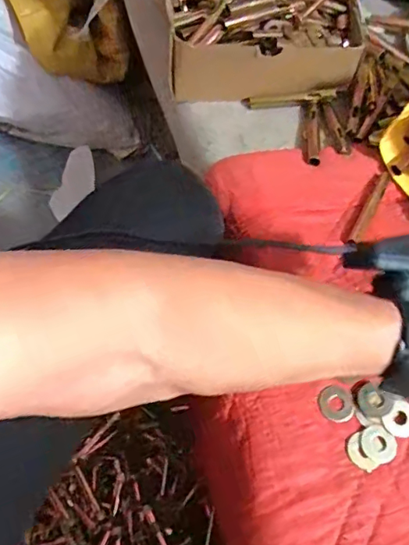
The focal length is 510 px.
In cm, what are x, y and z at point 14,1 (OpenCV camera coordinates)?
(-34.2, -49.0, 91.9)

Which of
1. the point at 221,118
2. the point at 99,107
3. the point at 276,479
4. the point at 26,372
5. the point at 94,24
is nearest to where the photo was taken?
the point at 26,372

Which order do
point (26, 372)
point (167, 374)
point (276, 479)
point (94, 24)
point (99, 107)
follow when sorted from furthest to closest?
point (99, 107)
point (94, 24)
point (276, 479)
point (167, 374)
point (26, 372)

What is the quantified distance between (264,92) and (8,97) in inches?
23.94

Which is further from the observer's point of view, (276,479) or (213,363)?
(276,479)

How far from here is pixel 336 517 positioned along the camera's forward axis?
0.324 metres

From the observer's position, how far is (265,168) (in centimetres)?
46.0

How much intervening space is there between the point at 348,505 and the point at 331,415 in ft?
0.188

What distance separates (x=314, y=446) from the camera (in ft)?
1.131

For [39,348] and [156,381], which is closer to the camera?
[39,348]

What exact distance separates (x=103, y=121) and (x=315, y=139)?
62.2cm

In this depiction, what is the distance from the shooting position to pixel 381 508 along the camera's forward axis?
328mm

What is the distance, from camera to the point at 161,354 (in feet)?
0.773

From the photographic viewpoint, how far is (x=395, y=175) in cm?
45.5

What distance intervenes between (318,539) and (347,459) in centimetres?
5.4

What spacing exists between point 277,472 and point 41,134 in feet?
2.832

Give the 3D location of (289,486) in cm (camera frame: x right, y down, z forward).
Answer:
(5.6, 14.0, 33.2)

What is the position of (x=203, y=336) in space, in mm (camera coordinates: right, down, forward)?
(0, 31, 245)

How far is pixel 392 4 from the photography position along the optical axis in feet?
2.008

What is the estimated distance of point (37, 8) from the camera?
92.9 centimetres

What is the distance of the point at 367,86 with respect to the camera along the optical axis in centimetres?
50.3

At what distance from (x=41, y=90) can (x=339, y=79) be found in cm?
63.3

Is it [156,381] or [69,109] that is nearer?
[156,381]
